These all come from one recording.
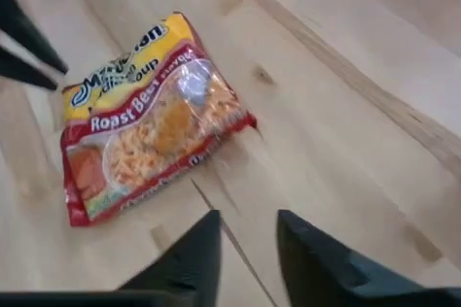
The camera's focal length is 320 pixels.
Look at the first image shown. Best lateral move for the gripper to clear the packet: right.
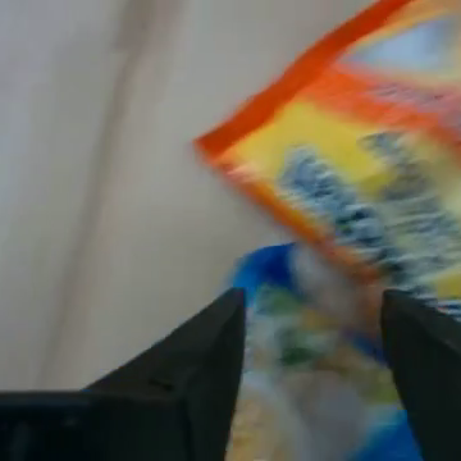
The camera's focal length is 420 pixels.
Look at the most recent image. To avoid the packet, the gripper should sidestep left.
